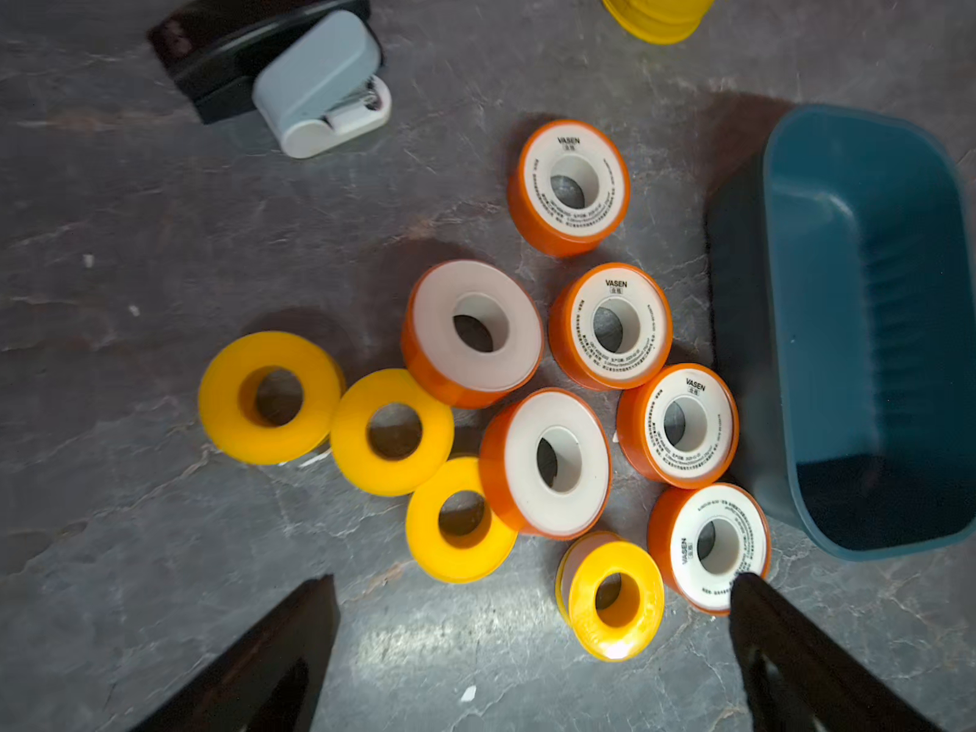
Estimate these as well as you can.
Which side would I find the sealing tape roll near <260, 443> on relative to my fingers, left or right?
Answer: It's left for the sealing tape roll near <260, 443>.
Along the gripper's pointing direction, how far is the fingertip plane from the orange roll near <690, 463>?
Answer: The orange roll near <690, 463> is 132 millimetres ahead.
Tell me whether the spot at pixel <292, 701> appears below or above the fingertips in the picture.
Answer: In the picture, the spot at pixel <292, 701> is below the fingertips.
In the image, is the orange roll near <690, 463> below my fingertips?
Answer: No.
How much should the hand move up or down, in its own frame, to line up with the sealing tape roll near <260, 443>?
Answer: Shift 27 millimetres down.
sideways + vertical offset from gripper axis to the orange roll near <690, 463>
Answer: The gripper should go 96 millimetres to the right and 74 millimetres down.
